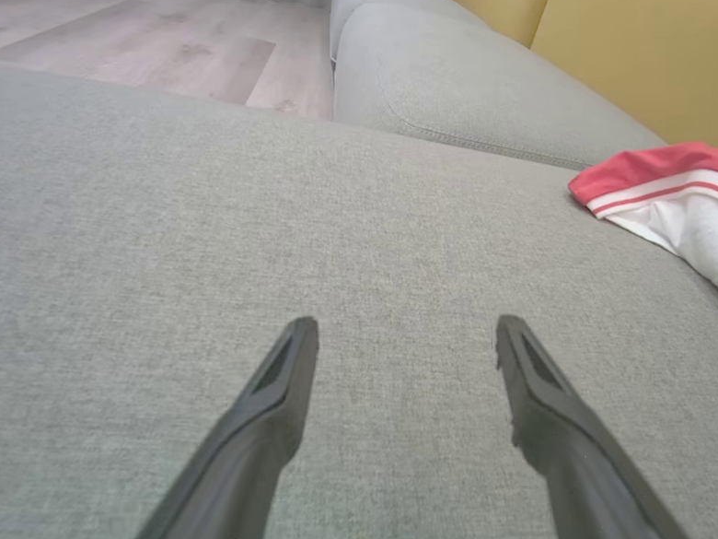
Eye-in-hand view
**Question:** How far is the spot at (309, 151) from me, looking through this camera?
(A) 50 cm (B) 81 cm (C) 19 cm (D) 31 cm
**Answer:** D

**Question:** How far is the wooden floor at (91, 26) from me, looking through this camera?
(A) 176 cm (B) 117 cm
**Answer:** A

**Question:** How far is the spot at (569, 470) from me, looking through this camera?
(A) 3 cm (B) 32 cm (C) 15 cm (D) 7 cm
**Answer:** D

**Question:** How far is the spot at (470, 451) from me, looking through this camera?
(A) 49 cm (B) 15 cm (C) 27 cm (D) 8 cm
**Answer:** B

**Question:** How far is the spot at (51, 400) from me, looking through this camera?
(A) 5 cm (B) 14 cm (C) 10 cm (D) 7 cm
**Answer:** B

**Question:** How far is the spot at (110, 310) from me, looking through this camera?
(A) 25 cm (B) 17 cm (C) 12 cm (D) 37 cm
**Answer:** B

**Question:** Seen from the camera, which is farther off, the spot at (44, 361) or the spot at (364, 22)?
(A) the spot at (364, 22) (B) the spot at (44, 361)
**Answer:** A

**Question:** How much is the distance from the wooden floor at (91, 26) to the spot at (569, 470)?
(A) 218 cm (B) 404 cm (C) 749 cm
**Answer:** A

